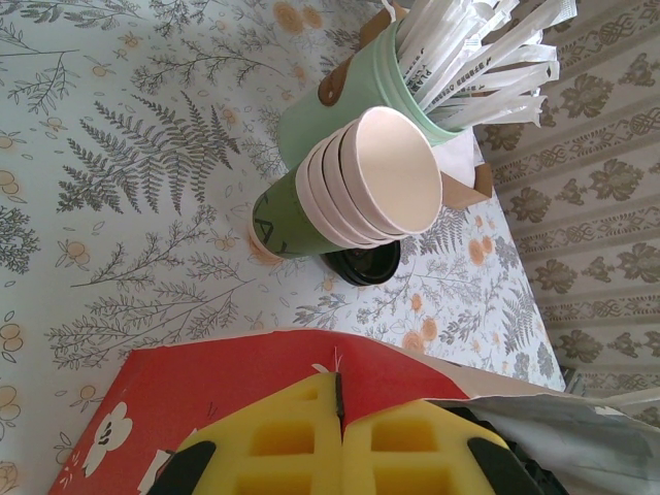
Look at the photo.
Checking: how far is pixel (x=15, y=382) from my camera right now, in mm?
236 mm
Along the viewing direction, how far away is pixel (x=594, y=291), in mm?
702 mm
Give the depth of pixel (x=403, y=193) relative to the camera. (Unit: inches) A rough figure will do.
11 in
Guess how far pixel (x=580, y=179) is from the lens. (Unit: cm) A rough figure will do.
67 cm
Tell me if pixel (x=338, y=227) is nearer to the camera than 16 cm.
no
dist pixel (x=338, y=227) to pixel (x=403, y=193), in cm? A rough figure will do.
5 cm
